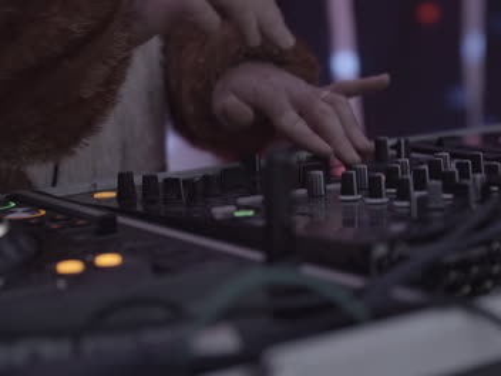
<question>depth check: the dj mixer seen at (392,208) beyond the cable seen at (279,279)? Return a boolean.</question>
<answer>true</answer>
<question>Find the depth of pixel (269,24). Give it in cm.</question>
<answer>127 centimeters</answer>
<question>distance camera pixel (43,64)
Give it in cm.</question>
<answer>133 centimeters</answer>
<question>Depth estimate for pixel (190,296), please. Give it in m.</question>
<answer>0.74 meters</answer>
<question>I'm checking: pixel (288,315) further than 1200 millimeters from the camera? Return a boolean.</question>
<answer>false</answer>
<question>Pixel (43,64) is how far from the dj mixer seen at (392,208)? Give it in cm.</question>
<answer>54 centimeters</answer>
